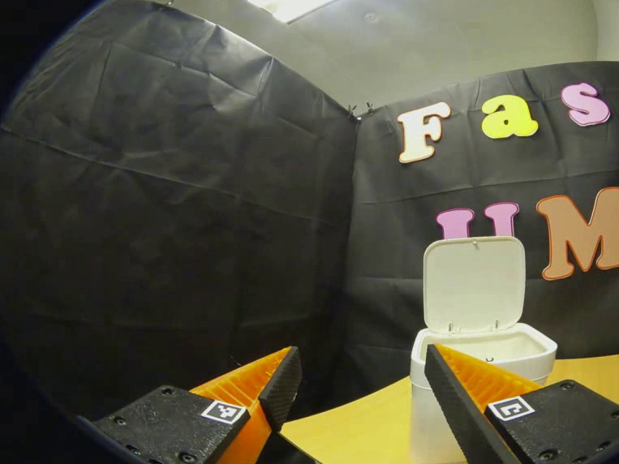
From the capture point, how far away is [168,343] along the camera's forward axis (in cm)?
44.6

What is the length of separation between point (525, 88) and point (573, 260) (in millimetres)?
800

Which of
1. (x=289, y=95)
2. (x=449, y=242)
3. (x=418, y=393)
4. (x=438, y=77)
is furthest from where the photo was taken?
(x=438, y=77)

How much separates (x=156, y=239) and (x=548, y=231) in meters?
1.037

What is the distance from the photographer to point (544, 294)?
51.8 centimetres

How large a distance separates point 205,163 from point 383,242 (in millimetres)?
738

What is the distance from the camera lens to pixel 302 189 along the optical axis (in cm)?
86.7

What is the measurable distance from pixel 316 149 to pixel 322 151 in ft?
0.133

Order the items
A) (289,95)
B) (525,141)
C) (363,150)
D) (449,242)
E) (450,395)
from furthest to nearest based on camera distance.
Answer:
(363,150) → (289,95) → (525,141) → (449,242) → (450,395)

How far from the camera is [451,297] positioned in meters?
0.365

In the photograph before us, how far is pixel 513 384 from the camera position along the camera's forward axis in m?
0.063

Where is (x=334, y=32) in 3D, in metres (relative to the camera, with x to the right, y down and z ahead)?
(0.089, -1.987, 1.612)

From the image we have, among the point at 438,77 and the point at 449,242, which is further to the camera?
the point at 438,77

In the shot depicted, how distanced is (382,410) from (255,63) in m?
1.180

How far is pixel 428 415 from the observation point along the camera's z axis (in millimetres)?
220

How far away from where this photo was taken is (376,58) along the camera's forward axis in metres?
1.705

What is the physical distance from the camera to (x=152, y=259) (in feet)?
1.501

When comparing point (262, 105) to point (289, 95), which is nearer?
point (262, 105)

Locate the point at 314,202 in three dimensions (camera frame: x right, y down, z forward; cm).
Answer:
(1.6, -12.0, 91.4)

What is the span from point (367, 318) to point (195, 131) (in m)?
0.991

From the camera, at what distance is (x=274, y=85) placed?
0.786 meters

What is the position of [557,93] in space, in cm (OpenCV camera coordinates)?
(90.1, -61.8, 47.7)
